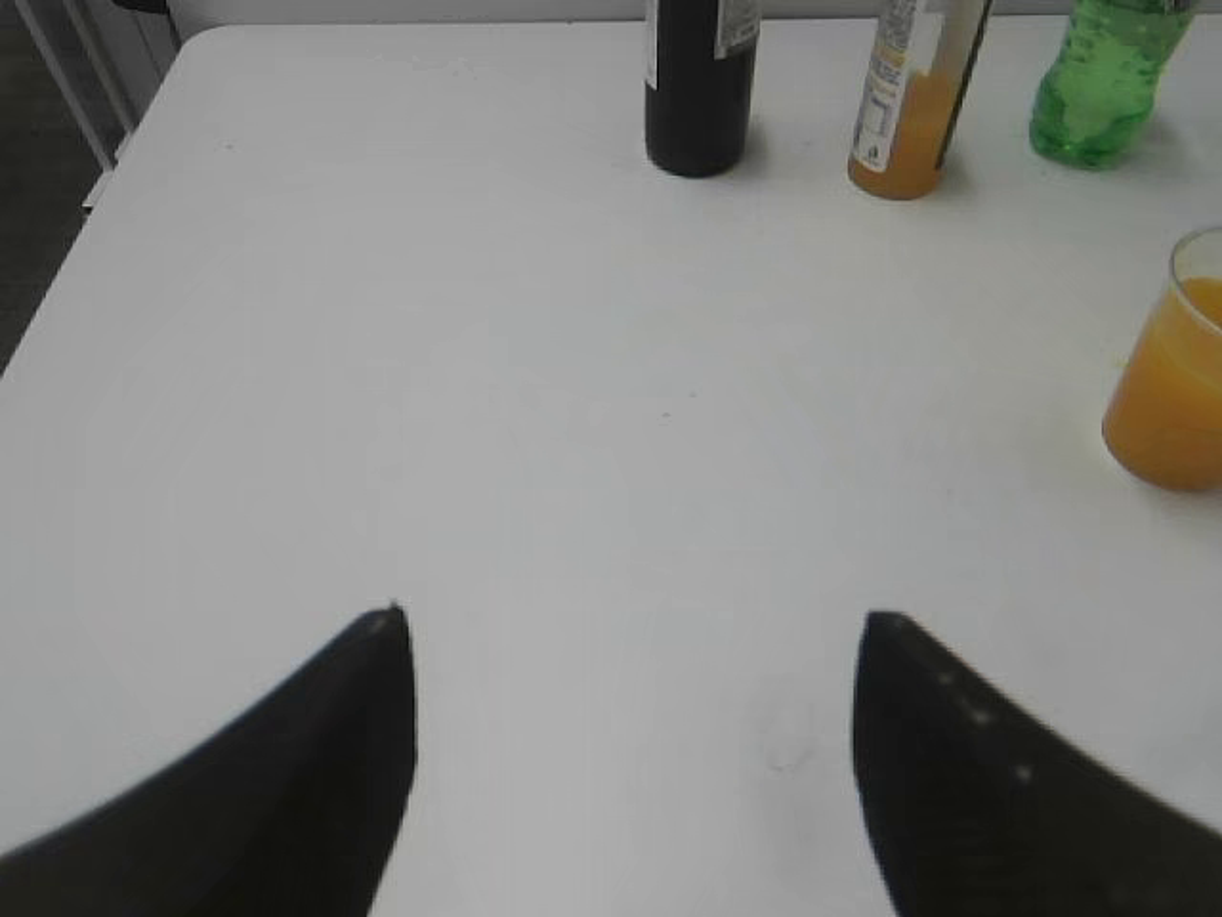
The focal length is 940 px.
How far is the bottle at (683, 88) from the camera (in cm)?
50.1
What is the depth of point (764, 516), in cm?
38.5
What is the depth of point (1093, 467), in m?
0.401
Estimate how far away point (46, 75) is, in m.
1.941
